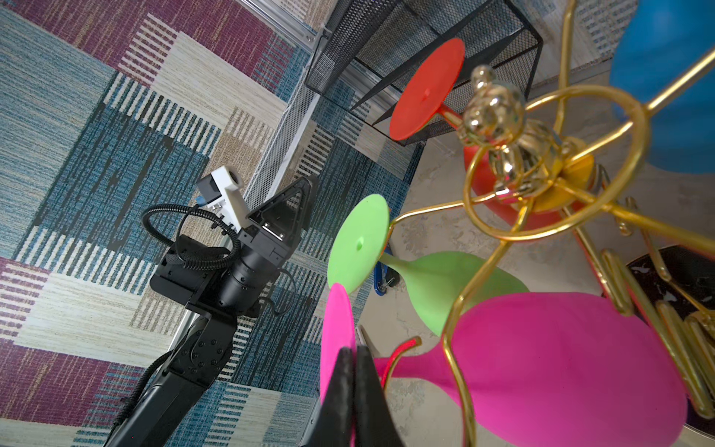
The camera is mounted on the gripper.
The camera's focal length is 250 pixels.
Of the pair the surface at (395, 39) and the surface at (280, 39), the one farther out is the surface at (280, 39).
From the viewpoint of this photo, the surface at (133, 43) is 53 cm away.
The additional distance from the camera to the surface at (428, 156), beyond the surface at (633, 30), is 58 cm.
In this image, the depth of the surface at (230, 289) is roughly 33 cm.
